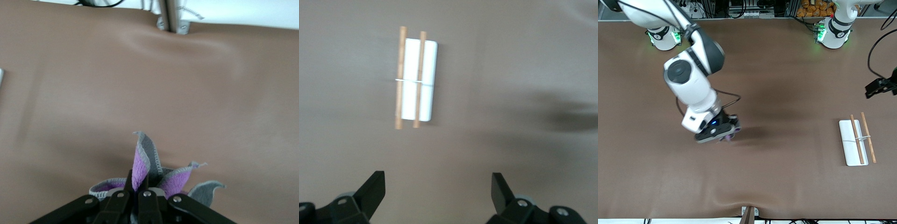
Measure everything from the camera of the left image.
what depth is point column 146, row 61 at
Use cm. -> roughly 46.9 cm
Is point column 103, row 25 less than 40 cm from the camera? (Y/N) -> N
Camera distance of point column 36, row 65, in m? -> roughly 0.534 m
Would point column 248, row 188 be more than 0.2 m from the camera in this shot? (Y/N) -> Y
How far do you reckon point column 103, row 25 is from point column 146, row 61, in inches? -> roughly 6.8 in
